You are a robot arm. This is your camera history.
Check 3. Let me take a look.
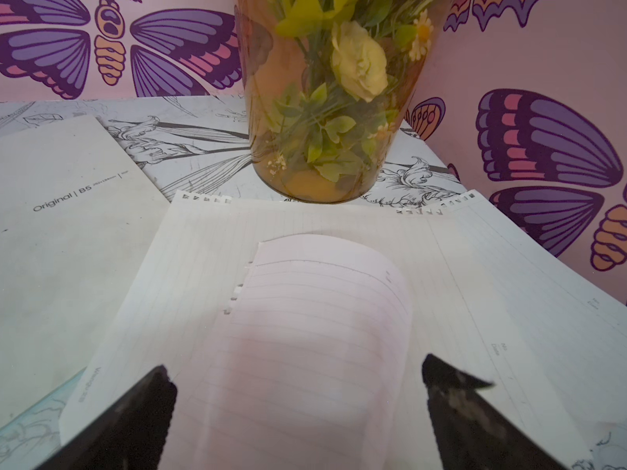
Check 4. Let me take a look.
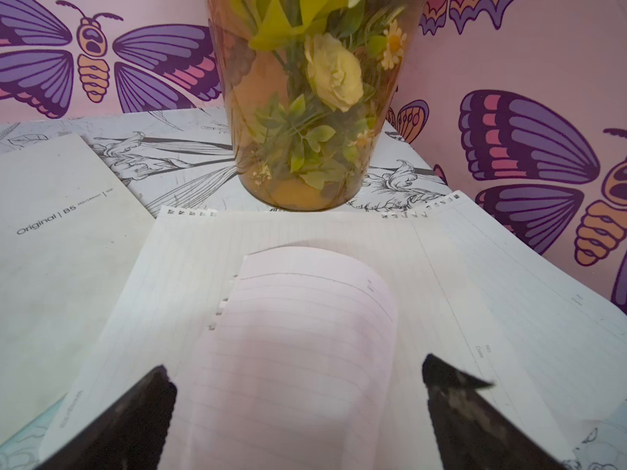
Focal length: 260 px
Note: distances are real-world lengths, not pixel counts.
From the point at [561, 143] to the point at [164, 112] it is 44.4 centimeters.
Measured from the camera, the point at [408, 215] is 27.2 centimeters away.
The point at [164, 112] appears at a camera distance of 35.3 centimeters.
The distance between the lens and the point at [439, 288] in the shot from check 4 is 22.1 centimeters.
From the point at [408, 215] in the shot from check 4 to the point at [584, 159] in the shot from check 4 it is 13.7 centimeters.
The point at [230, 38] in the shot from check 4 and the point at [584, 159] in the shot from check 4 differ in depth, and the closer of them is the point at [230, 38] in the shot from check 4.
